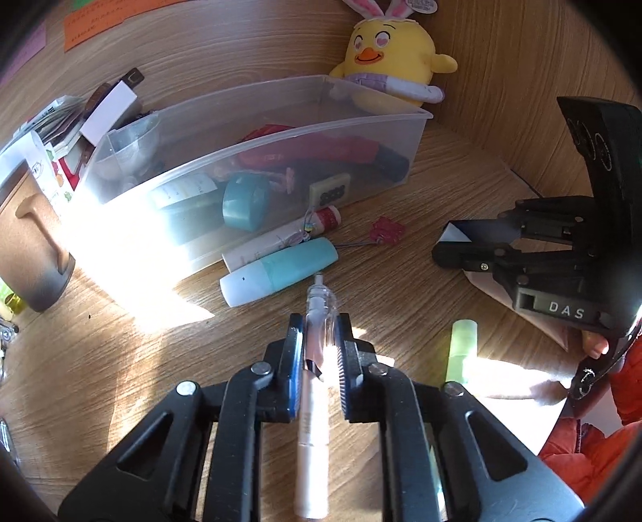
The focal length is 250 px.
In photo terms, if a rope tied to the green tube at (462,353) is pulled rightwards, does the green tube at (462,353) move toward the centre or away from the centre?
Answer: away from the centre
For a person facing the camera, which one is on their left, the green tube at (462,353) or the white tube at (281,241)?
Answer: the green tube
